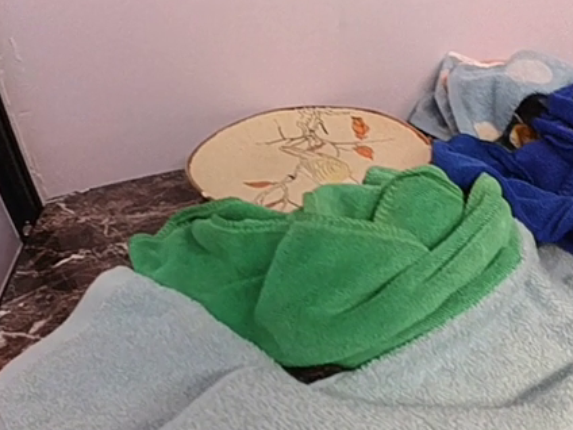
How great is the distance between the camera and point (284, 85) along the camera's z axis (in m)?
0.447

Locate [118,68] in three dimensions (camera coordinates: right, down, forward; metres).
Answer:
(-0.159, -0.142, 0.410)

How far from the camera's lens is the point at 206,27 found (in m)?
0.406

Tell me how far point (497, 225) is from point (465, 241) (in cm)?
3.0

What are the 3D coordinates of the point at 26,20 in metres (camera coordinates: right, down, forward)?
(-0.242, -0.188, 0.366)

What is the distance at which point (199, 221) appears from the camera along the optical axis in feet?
0.997

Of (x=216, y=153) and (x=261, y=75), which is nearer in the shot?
(x=216, y=153)

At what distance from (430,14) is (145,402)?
1.406 feet

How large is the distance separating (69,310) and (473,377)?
0.819ft

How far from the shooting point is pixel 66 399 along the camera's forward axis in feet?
0.679

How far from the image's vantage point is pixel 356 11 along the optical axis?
41.9 cm

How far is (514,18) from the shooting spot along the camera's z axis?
440 mm

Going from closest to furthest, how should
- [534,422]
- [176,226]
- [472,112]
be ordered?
1. [534,422]
2. [176,226]
3. [472,112]

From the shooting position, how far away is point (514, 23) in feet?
1.453

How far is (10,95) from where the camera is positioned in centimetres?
39.8

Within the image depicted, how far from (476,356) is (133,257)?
221 mm

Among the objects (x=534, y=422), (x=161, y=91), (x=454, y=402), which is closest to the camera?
(x=534, y=422)

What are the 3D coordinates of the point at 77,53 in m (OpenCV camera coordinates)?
(-0.196, -0.157, 0.393)

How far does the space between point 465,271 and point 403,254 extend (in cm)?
3.3

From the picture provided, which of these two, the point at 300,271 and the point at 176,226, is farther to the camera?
the point at 176,226

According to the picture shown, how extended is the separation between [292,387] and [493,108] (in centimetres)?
31.9

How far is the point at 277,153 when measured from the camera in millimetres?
413

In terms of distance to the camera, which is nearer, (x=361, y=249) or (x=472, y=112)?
(x=361, y=249)
